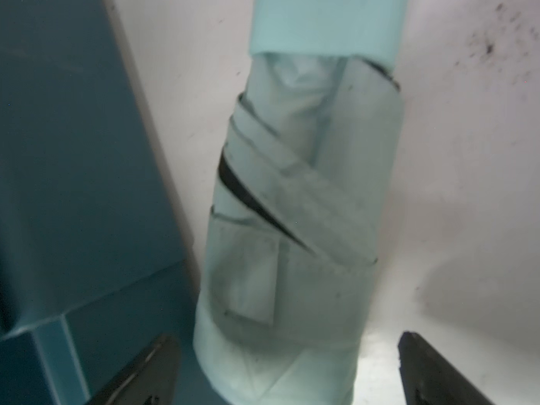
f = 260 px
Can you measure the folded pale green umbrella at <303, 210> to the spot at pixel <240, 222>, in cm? 2.4 cm.
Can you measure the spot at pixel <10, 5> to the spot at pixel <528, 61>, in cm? 19.2 cm.
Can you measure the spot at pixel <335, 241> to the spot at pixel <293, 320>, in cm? 3.0 cm.
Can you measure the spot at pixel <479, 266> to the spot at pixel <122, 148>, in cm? 16.2 cm.
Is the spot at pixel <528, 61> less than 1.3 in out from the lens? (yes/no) No.
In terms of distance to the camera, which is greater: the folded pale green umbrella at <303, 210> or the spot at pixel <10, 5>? The spot at pixel <10, 5>.
